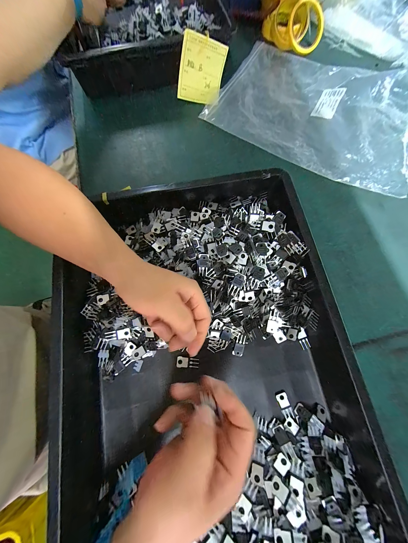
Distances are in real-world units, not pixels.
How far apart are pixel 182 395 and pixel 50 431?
0.747ft

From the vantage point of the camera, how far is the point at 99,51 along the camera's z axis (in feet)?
1.183

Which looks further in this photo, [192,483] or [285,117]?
[285,117]

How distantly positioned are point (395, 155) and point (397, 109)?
5.38 inches

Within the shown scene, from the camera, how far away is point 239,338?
281mm

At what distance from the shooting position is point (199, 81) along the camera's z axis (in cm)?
40.9

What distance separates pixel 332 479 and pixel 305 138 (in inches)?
23.01

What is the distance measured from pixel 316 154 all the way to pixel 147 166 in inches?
14.37

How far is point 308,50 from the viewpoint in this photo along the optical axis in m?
0.473

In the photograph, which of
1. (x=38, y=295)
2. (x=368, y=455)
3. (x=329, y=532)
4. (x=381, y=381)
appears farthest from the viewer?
(x=38, y=295)

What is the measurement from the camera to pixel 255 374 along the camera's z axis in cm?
27.6

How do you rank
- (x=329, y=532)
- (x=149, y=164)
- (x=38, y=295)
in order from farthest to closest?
(x=38, y=295) → (x=149, y=164) → (x=329, y=532)

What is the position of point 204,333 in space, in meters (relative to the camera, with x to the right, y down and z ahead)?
(0.000, 0.072, 0.206)

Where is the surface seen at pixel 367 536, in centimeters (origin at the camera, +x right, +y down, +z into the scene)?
(17.4, 28.3, 18.9)

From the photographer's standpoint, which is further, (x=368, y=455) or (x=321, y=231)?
(x=321, y=231)

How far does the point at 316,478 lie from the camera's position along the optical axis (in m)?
0.215

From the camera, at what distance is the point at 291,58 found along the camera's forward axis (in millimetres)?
462

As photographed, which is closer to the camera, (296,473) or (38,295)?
(296,473)

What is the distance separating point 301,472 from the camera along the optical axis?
0.216 metres

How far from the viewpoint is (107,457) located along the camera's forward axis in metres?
0.249

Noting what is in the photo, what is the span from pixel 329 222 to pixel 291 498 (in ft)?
1.339

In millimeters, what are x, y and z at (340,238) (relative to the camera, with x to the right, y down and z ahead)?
(264, -64, 342)

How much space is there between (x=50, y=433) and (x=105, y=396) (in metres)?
0.082
